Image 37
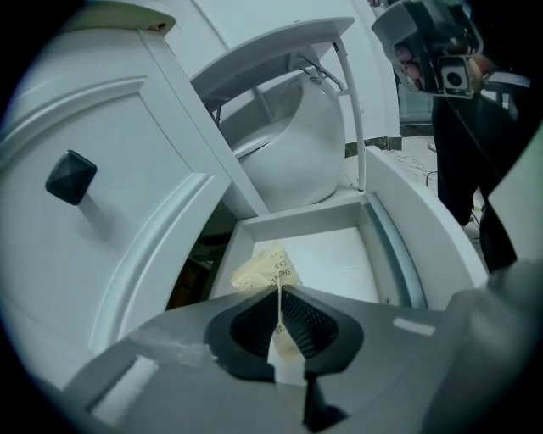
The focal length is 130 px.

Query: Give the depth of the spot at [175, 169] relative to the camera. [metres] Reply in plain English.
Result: Judging by eye, the spot at [175, 169] is 0.099 metres from the camera.
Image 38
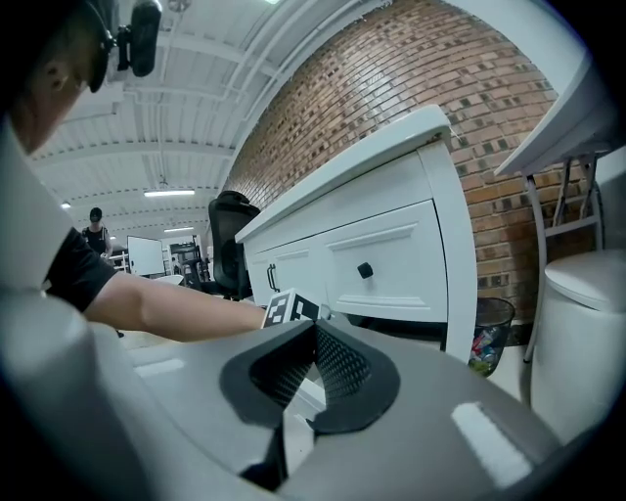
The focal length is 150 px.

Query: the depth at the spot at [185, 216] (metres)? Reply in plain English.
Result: The distance from the camera to the spot at [185, 216] comes out to 3.492 metres.
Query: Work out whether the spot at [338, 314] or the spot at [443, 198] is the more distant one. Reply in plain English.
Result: Of the spot at [338, 314] and the spot at [443, 198], the more distant from the viewpoint is the spot at [338, 314].
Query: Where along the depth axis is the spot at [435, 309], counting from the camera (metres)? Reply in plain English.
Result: The spot at [435, 309] lies at roughly 0.210 metres from the camera.
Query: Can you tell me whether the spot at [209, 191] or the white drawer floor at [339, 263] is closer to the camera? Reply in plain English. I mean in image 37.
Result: Looking at the spot at [209, 191] and the white drawer floor at [339, 263], the camera sits closer to the spot at [209, 191].
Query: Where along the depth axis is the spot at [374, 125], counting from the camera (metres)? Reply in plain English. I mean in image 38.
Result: The estimated depth of the spot at [374, 125] from the camera is 0.617 metres.
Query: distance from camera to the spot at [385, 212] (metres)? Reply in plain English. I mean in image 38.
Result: The spot at [385, 212] lies at roughly 0.264 metres from the camera.
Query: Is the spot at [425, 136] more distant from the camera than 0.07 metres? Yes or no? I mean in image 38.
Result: Yes.
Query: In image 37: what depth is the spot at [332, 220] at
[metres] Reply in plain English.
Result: The distance from the camera to the spot at [332, 220] is 0.208 metres.
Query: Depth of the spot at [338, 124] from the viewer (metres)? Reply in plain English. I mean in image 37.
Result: The camera sees the spot at [338, 124] at a depth of 0.434 metres.
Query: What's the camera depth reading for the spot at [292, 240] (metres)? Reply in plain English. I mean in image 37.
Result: From the lens, the spot at [292, 240] is about 0.247 metres away.
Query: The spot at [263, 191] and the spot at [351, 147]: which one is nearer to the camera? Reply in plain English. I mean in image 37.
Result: Between the spot at [263, 191] and the spot at [351, 147], the lens is nearest to the spot at [263, 191].
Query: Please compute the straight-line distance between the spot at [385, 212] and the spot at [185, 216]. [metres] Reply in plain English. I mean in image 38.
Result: The distance from the spot at [385, 212] to the spot at [185, 216] is 5.166 metres.
